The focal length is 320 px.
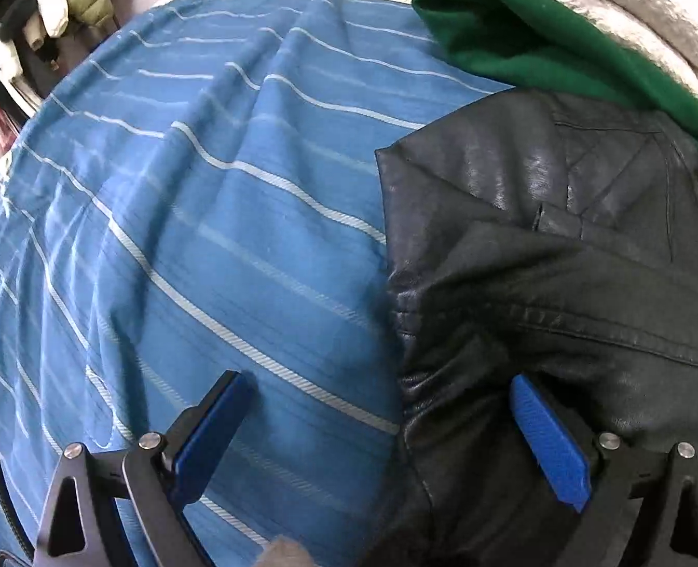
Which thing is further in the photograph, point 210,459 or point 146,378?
point 146,378

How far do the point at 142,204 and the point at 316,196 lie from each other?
94 millimetres

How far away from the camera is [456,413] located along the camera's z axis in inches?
3.71

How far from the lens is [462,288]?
9.7 centimetres

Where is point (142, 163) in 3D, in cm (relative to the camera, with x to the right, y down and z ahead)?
(-12.8, -7.1, 15.3)

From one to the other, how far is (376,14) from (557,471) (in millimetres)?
330

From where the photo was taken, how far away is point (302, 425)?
99mm

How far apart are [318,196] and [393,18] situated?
214 millimetres

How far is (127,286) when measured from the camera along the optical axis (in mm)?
122

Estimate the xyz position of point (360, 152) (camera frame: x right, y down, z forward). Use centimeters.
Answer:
(0.5, -6.1, 14.0)

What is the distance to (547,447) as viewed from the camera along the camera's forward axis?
2.66 inches

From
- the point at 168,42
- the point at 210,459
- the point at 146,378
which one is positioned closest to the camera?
the point at 210,459

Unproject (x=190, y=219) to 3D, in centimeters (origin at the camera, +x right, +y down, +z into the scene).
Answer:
(-7.3, -2.9, 13.1)

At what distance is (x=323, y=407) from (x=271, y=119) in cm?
14.2

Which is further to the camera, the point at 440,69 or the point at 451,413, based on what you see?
the point at 440,69

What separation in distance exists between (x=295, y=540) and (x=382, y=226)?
0.410 ft

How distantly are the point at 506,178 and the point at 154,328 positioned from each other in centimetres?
16.5

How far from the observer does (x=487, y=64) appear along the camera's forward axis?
6.47 inches

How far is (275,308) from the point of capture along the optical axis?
112mm

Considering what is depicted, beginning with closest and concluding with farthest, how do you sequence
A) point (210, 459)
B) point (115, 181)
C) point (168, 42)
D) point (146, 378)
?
1. point (210, 459)
2. point (146, 378)
3. point (115, 181)
4. point (168, 42)

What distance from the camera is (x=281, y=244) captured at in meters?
0.120

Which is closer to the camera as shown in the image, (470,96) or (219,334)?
(219,334)

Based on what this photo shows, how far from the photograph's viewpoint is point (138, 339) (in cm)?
11.4
